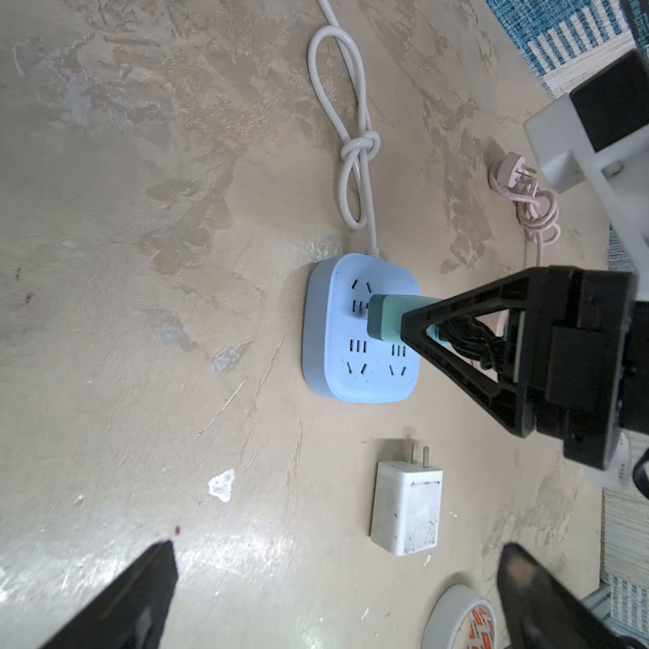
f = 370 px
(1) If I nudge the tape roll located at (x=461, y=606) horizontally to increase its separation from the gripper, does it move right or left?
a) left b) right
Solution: b)
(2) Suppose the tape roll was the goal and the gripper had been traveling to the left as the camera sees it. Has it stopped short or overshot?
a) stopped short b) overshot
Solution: b)
